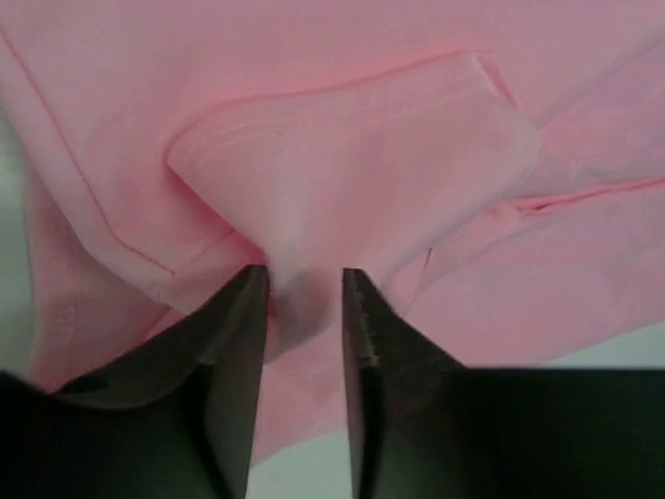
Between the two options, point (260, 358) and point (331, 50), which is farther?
point (331, 50)

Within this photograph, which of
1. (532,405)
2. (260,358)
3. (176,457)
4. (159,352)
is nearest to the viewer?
(532,405)

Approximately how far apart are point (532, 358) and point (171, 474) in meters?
0.294

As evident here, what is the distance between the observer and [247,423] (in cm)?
11.7

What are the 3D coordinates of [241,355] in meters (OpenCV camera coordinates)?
(-0.017, 0.020, 0.108)

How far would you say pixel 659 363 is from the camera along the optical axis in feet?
1.322

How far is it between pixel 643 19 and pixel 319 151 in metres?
0.203

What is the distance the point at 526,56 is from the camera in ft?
0.814

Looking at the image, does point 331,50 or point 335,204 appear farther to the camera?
point 331,50

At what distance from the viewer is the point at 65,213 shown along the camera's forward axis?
0.171 m

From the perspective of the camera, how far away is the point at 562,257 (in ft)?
1.037

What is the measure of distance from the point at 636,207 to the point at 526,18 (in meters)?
0.148

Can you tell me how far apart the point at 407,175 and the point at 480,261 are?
0.101 m

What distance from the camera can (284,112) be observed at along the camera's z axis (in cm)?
19.1

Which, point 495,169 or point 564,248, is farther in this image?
point 564,248

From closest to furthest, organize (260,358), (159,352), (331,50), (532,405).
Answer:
(532,405), (159,352), (260,358), (331,50)

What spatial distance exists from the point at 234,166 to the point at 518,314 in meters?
0.199

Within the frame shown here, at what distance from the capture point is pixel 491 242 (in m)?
0.270

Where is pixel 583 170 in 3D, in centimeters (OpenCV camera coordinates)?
(12.6, -4.0, 28.8)

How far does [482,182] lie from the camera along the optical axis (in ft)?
0.681

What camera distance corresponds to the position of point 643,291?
0.364m

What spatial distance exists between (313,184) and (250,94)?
4.2cm

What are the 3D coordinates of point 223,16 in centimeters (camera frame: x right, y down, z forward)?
(-3.5, -7.6, 18.3)
